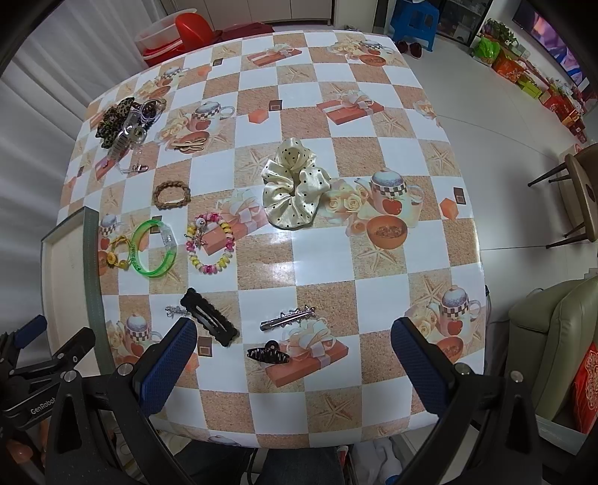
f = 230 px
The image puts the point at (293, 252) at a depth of 10.4 inches.
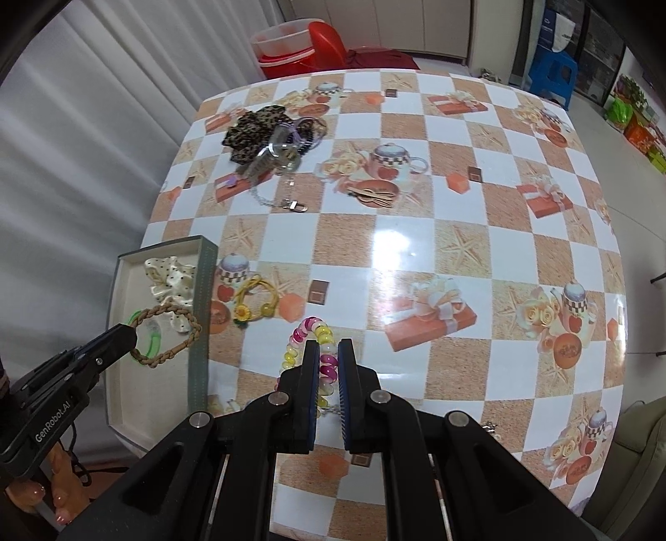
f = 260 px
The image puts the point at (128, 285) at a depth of 13.7 inches.
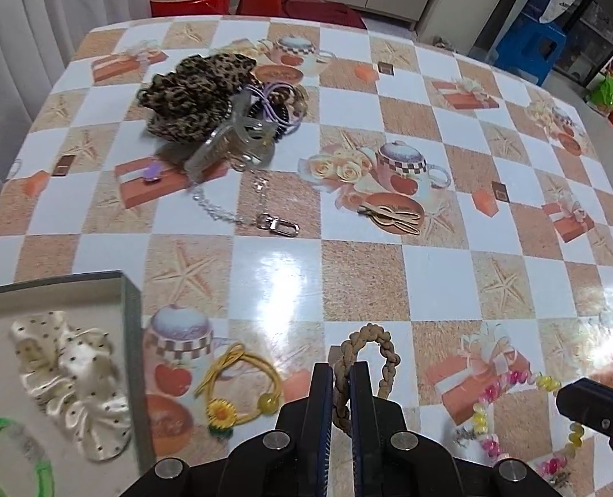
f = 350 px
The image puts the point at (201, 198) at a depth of 10.7 inches.
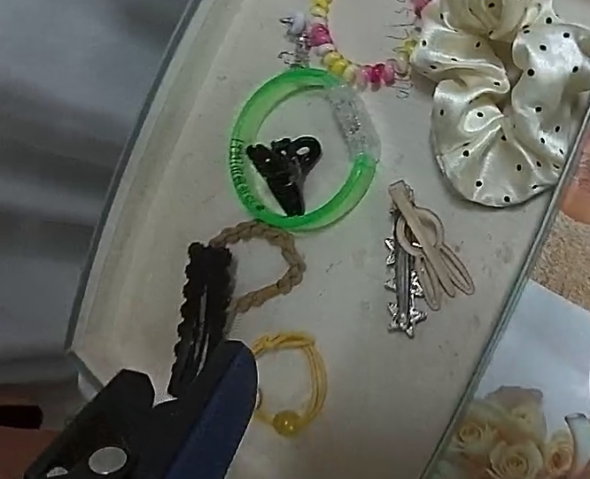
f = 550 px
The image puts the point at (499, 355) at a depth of 8.6 inches.
